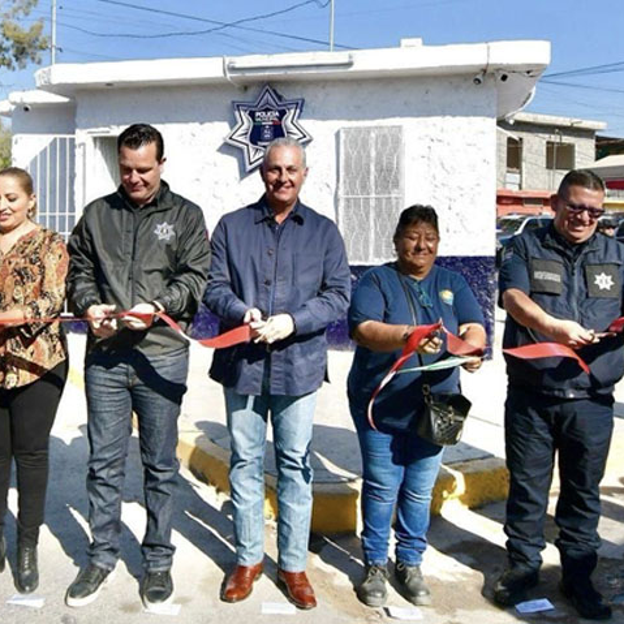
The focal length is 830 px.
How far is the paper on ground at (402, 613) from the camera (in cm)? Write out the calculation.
Opposite edges: (386, 612), (423, 615)
Actual size ~ 16.1 cm
Apparent size = sqrt((423 - 386)**2 + (615 - 612)**2) = 37 px
Distance = focal length * actual size / apparent size = 830 * 16.1 / 37 = 361.2 cm
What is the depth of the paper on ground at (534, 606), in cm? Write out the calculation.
Opposite edges: (514, 608), (553, 604)
Actual size ~ 17.1 cm
Apparent size = sqrt((553 - 514)**2 + (608 - 604)**2) = 39 px
Distance = focal length * actual size / apparent size = 830 * 17.1 / 39 = 363.9 cm
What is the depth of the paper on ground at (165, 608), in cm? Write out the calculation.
Opposite edges: (145, 608), (181, 610)
Actual size ~ 15.5 cm
Apparent size = sqrt((181 - 145)**2 + (610 - 608)**2) = 36 px
Distance = focal length * actual size / apparent size = 830 * 15.5 / 36 = 357.4 cm
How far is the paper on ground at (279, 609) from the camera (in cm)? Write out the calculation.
Opposite edges: (260, 608), (296, 609)
Actual size ~ 15.8 cm
Apparent size = sqrt((296 - 260)**2 + (609 - 608)**2) = 36 px
Distance = focal length * actual size / apparent size = 830 * 15.8 / 36 = 364.3 cm
